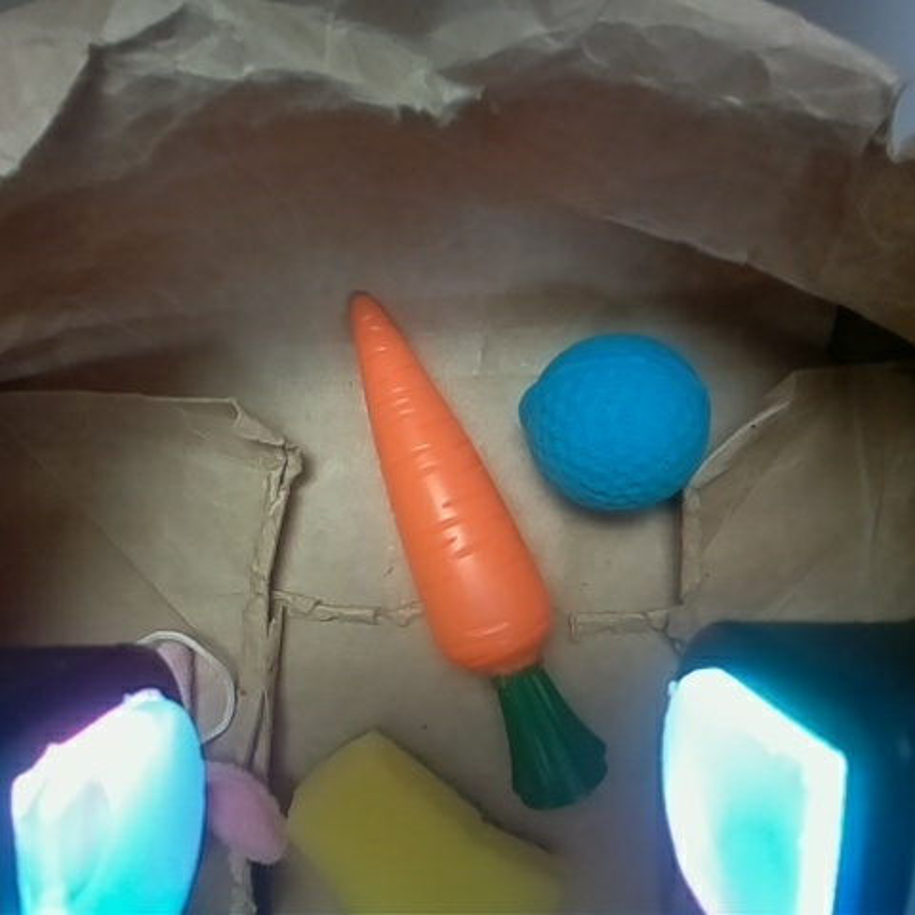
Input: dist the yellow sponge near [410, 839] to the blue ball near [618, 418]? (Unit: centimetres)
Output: 10.1 cm.
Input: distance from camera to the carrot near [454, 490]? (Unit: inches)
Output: 5.7 in.
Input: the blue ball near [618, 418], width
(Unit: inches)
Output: 1.6 in.
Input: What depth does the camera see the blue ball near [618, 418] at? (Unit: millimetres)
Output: 134 mm.
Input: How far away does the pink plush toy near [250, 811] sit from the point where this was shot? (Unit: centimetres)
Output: 13.6 cm.
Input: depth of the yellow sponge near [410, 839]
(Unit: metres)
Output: 0.131 m.
